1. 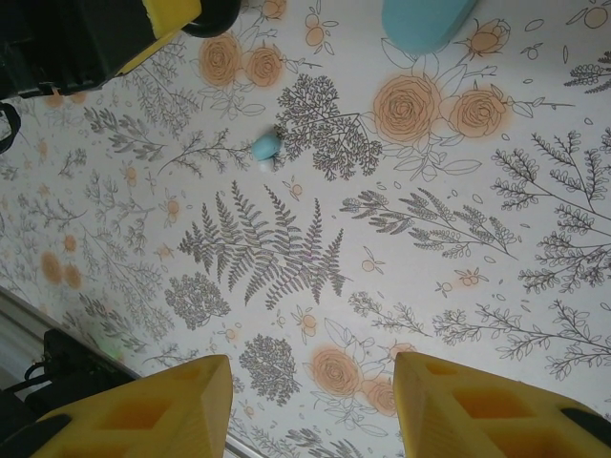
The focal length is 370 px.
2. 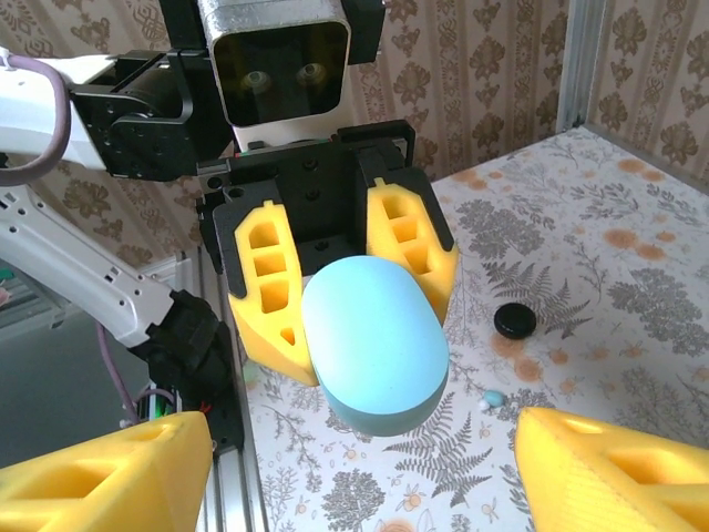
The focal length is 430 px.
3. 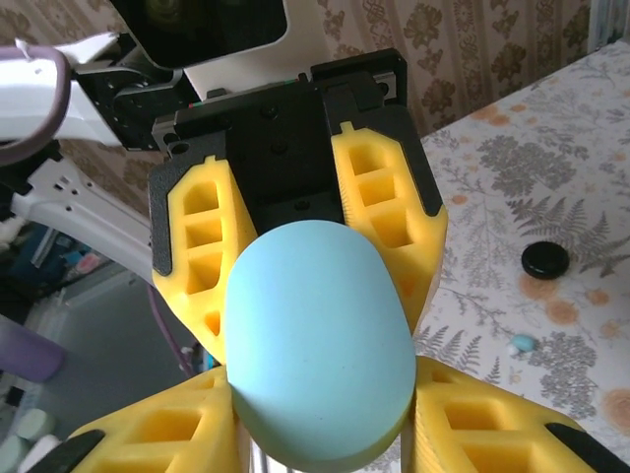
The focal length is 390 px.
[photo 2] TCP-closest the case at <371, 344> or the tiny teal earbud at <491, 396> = The case
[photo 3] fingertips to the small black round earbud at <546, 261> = 428mm
